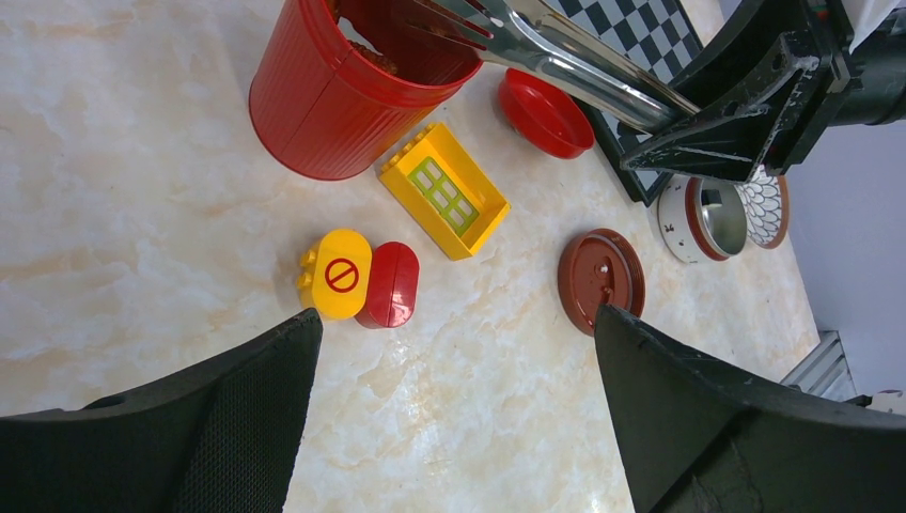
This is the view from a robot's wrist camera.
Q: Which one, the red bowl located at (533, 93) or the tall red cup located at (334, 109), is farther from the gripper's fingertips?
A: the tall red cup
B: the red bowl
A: B
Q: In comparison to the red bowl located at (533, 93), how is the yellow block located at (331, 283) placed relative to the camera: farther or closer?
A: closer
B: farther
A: A
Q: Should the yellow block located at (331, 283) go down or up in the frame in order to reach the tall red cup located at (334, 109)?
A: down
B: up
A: B
